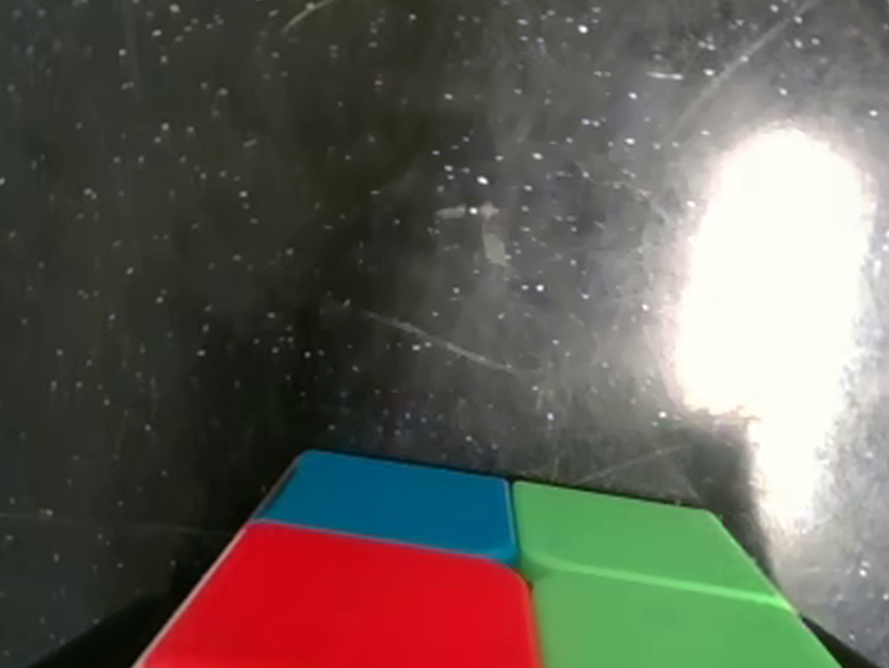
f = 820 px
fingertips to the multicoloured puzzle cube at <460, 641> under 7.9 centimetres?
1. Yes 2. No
1. Yes
